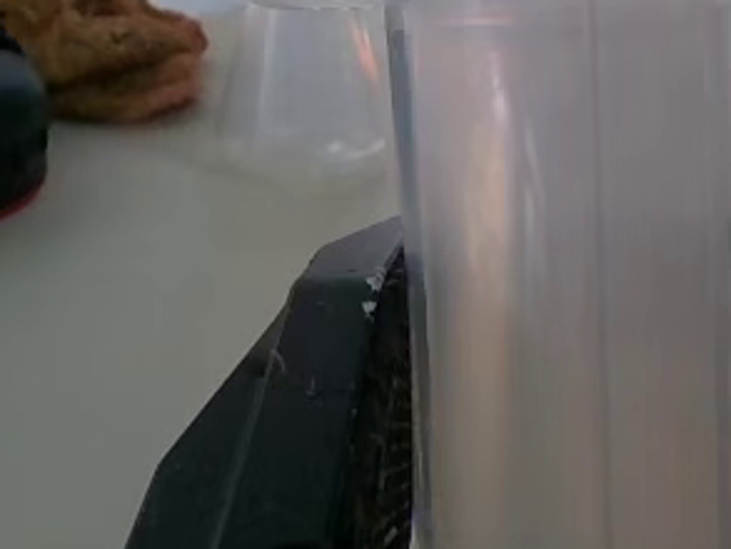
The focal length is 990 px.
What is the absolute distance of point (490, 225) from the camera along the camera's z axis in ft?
0.27

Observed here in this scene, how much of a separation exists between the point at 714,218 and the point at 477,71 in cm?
2.3

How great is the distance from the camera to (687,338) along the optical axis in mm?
79

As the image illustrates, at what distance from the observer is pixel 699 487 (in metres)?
0.08

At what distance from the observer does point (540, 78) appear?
76mm

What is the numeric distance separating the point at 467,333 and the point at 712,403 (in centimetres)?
2.1

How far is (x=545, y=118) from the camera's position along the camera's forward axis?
0.08m

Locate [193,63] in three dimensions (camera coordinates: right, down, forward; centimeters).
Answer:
(-9.7, -12.0, 56.3)

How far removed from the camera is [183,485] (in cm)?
6.6

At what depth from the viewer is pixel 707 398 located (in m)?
0.08

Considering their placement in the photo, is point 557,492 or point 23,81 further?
point 23,81

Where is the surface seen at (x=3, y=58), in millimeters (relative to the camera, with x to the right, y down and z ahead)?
(-165, -100, 467)

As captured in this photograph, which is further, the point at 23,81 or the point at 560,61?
the point at 23,81

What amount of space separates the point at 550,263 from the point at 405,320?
0.02 metres

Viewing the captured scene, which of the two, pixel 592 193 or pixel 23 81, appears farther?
pixel 23 81

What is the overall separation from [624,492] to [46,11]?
0.52 m

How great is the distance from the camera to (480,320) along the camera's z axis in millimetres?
84

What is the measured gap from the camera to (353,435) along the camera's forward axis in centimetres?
6.7

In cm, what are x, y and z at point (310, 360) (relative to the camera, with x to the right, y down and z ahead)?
(-0.4, 0.6, 7.3)
